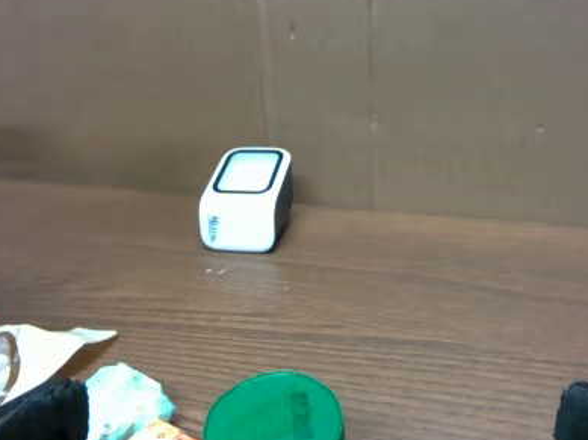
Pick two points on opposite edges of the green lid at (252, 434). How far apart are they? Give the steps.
Actual size ≈ 6.4 cm
Edges: (203, 434), (343, 434)
Apparent size = 343 − 203 = 140 px
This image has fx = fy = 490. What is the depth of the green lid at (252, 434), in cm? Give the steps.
Distance = focal length × actual size ÷ apparent size = 490 × 6.4 ÷ 140 = 22.4 cm
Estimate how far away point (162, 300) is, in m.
0.479
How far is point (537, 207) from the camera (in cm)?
58.7
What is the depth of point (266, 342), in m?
0.411
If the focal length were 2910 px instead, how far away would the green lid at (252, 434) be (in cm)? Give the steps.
Distance = focal length × actual size ÷ apparent size = 2910 × 6.4 ÷ 140 = 133.0 cm
